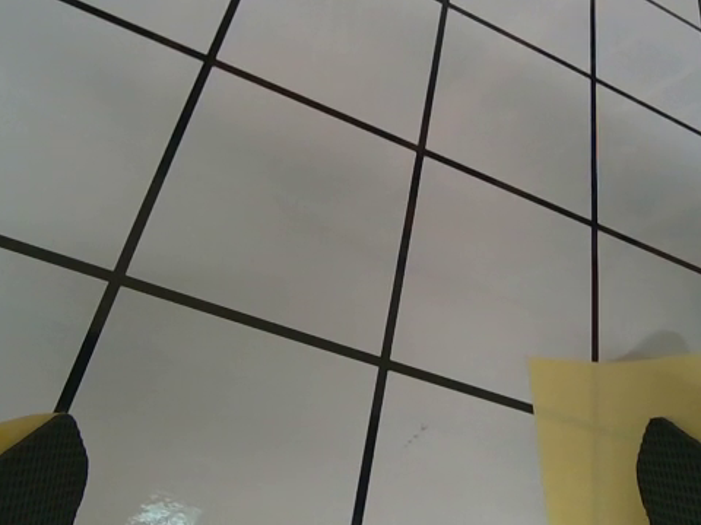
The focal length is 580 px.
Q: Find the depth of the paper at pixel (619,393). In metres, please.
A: It's 0.256 metres away.
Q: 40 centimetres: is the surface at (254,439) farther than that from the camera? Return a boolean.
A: false
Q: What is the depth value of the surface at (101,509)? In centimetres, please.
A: Somewhere near 16.9 centimetres.
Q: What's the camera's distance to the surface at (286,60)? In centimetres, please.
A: Maybe 24.8 centimetres.
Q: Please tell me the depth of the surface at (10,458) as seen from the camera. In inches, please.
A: Maybe 3.1 inches.
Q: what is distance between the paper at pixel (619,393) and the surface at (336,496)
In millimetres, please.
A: Around 139 millimetres, point to point.
